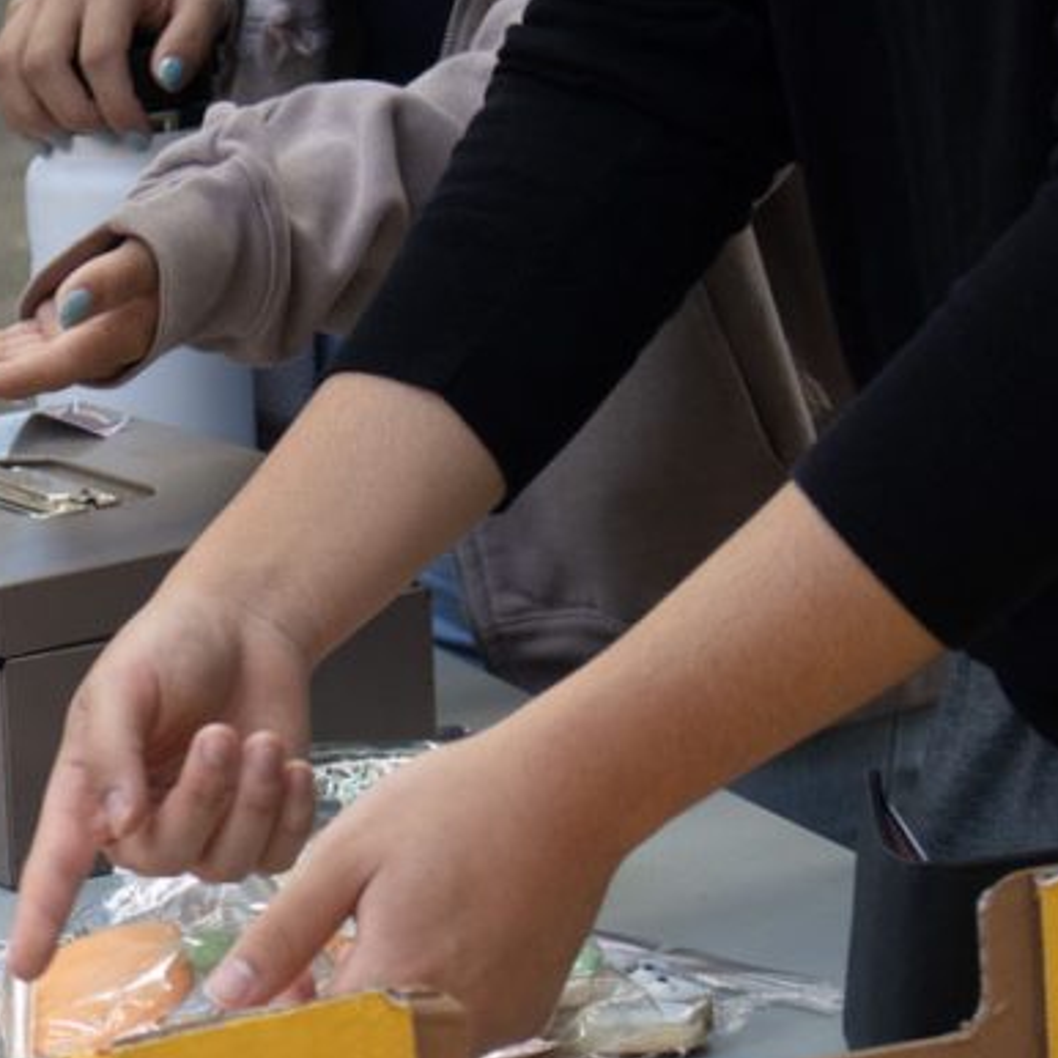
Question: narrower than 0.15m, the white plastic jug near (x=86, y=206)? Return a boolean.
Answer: True

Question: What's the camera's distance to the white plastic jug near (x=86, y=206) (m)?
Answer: 1.90m

